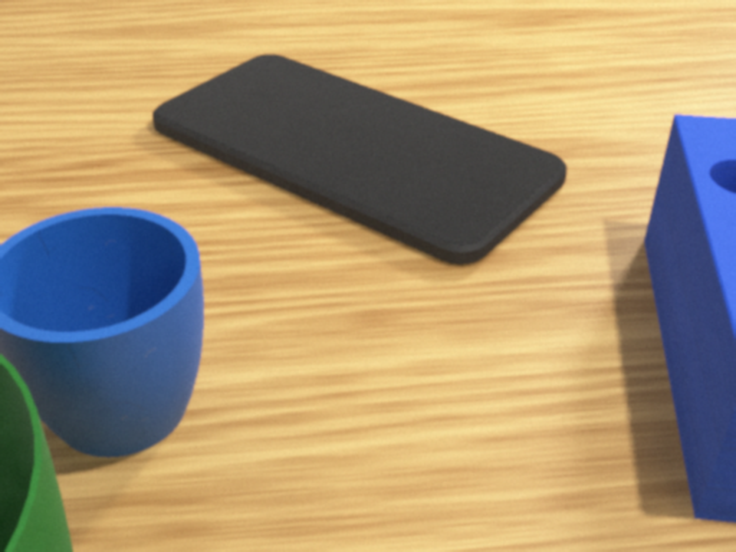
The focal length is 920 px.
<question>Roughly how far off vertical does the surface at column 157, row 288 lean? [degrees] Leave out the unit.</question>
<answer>8</answer>
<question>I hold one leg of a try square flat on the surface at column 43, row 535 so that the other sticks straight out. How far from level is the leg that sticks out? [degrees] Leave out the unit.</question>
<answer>0</answer>
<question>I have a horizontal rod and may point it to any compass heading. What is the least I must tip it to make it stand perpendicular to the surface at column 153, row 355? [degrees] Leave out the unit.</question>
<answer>3</answer>
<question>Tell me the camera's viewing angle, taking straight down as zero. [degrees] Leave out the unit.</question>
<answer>51</answer>
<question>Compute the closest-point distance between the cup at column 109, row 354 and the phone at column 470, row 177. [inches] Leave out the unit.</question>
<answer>3</answer>
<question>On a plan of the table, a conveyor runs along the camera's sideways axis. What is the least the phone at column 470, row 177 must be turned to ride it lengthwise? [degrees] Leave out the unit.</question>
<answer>37</answer>
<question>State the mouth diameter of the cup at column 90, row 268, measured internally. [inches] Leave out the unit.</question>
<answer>2</answer>
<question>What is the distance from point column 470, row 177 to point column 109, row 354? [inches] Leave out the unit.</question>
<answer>7</answer>
